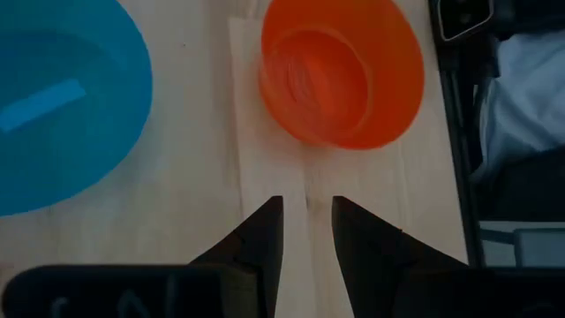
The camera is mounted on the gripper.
[request] The orange bowl at (340, 71) — how far ahead of the fingertips along the approach axis?
[reply] Roughly 14.1 cm.
[request] Where's the orange bowl at (340, 71) relative to the claw, left or right?
[reply] Right.
[request] How should I move, left or right, to get my gripper in line with the blue bowl at (61, 105)?
[reply] Left.
[request] would 10 cm of forward travel leave the gripper short of the blue bowl at (61, 105)
[reply] No.
[request] gripper cam: up or down to line up with the orange bowl at (340, 71)?
[reply] Up.
